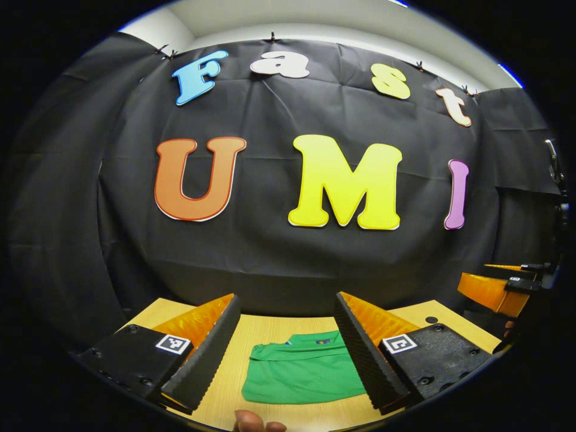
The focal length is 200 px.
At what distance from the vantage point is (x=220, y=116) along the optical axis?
1.914ft

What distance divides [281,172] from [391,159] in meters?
0.390

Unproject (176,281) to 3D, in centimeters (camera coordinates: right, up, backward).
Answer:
(-36.9, -24.2, -52.1)

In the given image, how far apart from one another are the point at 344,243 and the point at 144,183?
27.86 inches

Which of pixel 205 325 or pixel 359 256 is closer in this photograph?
pixel 205 325

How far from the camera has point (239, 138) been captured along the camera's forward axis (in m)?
0.581

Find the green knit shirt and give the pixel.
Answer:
(303, 375)

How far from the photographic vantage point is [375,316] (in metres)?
0.094

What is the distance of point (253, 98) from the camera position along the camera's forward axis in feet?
1.949

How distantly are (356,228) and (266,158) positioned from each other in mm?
371

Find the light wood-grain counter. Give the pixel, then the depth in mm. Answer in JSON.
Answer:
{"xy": [260, 326], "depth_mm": 475}

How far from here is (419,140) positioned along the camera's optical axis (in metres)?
0.601

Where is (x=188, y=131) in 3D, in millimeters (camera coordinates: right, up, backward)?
(-367, 353, -573)

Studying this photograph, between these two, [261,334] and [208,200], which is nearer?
[261,334]

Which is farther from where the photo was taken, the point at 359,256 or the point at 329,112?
the point at 329,112

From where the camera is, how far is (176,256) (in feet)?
1.692

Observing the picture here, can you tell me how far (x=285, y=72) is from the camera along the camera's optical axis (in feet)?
1.959

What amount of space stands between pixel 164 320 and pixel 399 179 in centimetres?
91.9

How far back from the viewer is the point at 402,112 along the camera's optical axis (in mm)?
612
